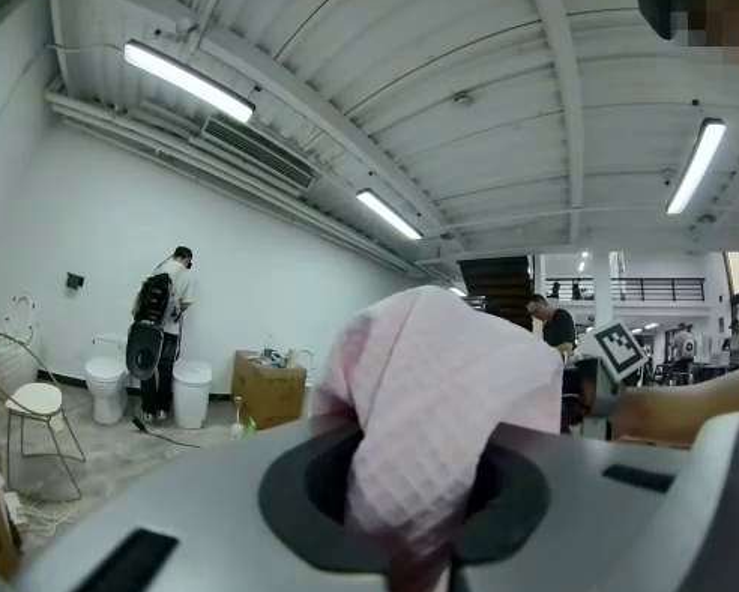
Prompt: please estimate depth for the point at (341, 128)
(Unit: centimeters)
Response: 166.8 cm

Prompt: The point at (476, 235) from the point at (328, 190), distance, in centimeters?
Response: 243.2 cm

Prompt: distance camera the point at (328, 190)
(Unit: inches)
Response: 115.2 in

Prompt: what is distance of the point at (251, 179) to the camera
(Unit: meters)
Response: 2.275 m

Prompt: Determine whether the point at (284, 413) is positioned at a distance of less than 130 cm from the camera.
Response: no

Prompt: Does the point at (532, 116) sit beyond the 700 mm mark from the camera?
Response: yes

